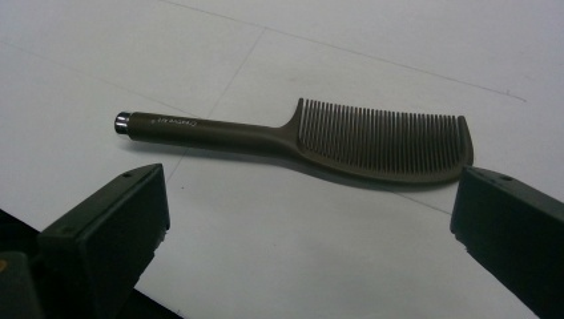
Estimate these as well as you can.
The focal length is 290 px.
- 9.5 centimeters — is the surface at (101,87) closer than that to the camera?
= nope
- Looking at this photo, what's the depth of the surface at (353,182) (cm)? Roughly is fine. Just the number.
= 17
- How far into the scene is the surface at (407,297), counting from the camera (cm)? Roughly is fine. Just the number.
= 15
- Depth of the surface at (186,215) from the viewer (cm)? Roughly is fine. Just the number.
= 17
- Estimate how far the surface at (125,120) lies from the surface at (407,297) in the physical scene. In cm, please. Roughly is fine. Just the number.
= 19
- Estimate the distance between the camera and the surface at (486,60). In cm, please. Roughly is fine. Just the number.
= 20
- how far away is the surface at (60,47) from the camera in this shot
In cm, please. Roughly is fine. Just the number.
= 24
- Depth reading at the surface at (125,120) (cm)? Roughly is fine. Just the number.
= 18
